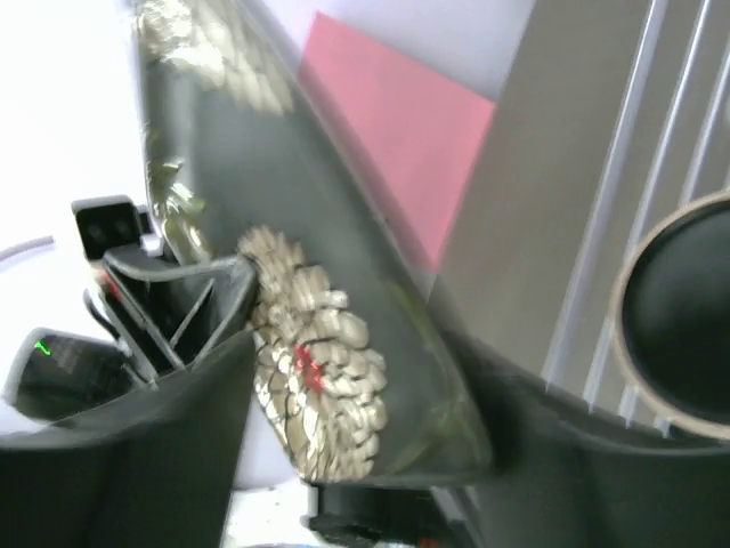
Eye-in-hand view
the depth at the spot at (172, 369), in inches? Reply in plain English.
I'd say 10 inches.
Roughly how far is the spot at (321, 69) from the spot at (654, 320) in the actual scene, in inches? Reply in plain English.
Best guess: 22 inches.
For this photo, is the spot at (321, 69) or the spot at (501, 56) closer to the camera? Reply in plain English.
The nearer one is the spot at (321, 69).
